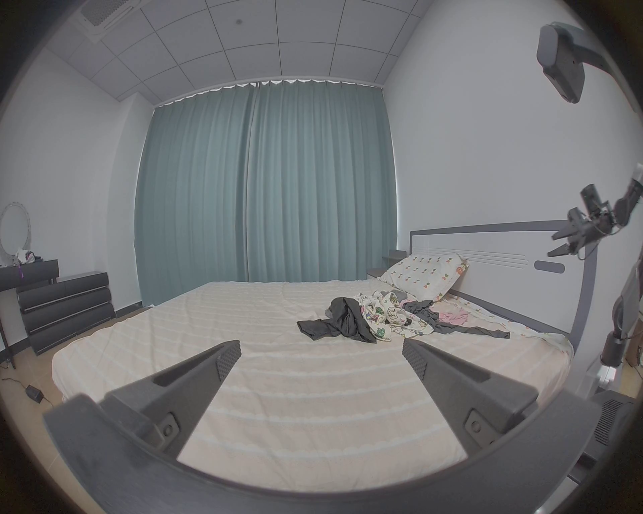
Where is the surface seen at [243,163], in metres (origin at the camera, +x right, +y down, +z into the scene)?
(-0.846, -1.025, 1.676)

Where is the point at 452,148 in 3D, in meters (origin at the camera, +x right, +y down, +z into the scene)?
(0.949, -0.777, 0.924)

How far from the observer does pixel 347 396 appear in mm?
342

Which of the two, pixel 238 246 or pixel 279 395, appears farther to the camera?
pixel 238 246

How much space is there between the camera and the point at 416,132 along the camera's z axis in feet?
4.296

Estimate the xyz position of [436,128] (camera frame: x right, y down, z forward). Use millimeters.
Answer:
(944, -1039, 1036)

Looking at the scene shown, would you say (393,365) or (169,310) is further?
(169,310)

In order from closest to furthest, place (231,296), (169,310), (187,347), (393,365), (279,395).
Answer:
1. (279,395)
2. (393,365)
3. (187,347)
4. (169,310)
5. (231,296)

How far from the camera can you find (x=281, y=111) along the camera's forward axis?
5.463 feet

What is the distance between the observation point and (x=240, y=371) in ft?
1.356

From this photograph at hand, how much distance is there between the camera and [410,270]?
4.089 ft

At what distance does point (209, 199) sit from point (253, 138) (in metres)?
0.855

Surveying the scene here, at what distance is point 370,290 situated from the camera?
1213mm

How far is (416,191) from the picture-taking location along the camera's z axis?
4.812 feet

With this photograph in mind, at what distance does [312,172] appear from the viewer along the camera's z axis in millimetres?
1761

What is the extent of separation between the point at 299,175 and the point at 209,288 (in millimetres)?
1417

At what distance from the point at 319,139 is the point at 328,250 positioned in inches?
50.14

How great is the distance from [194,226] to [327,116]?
200.0cm

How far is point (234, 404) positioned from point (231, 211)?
179.5 cm

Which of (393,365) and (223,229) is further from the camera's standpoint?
(223,229)

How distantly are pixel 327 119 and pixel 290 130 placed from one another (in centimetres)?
46.0

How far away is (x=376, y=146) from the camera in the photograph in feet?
5.895

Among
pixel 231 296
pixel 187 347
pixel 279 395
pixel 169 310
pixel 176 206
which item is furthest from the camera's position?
pixel 176 206
